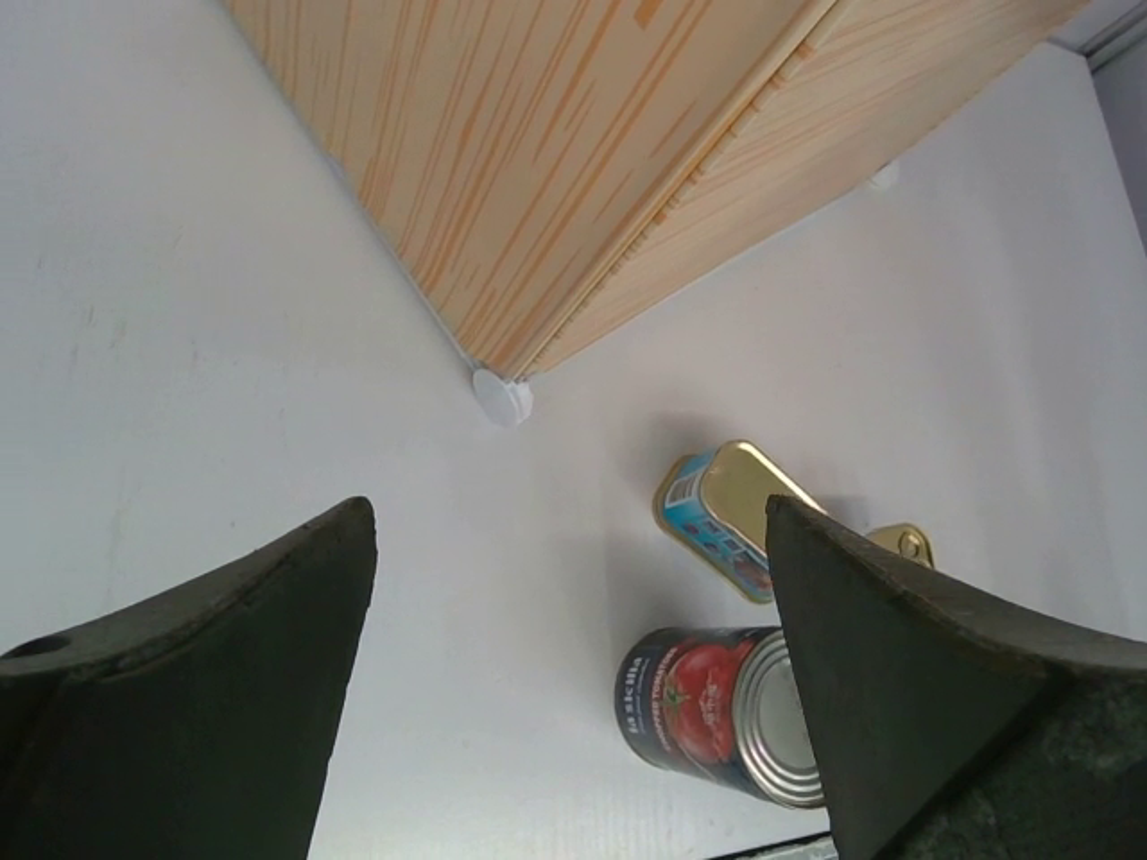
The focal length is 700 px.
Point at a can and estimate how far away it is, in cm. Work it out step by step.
Location: (707, 703)
Edges: (719, 629), (719, 783)
Size in the image = 783 − 629 = 154 px
True size ≈ 6.5 cm
Depth = focal length × true size / size in the image = 700 × 6.5 / 154 = 29.5 cm
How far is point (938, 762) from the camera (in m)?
0.079
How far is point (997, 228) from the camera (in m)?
0.623
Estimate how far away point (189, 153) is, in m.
0.358
